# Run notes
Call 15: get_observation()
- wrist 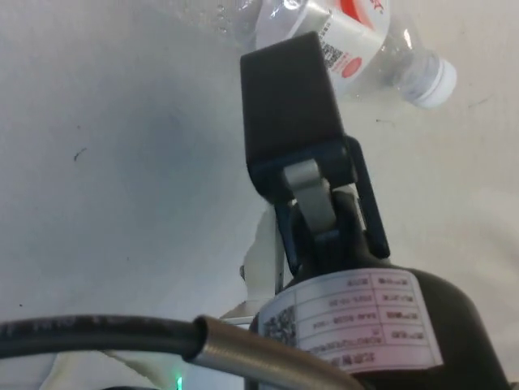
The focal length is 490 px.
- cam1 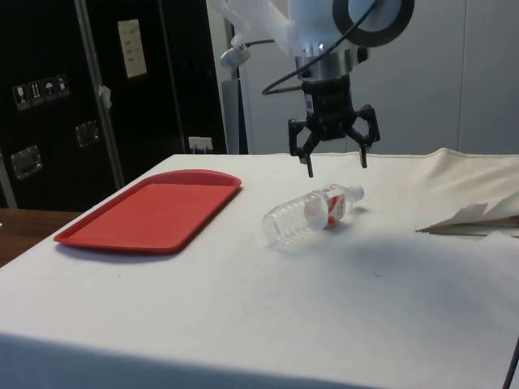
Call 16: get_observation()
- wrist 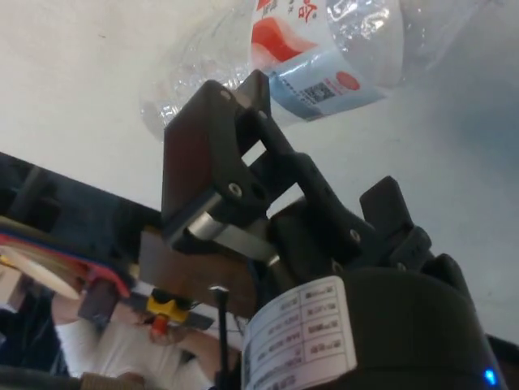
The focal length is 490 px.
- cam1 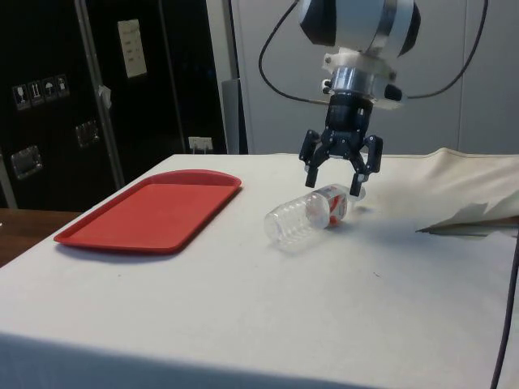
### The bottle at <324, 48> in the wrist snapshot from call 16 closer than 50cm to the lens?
Yes

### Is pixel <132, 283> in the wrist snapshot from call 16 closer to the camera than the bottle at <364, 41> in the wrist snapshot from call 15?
No

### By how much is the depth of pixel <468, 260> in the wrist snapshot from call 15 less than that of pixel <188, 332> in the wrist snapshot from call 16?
108.5cm

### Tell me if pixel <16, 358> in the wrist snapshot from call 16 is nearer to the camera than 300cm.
No

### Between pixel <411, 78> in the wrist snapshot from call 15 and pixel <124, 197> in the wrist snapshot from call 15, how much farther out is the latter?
10.3cm

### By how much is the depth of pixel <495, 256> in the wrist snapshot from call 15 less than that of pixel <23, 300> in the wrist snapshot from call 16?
90.0cm

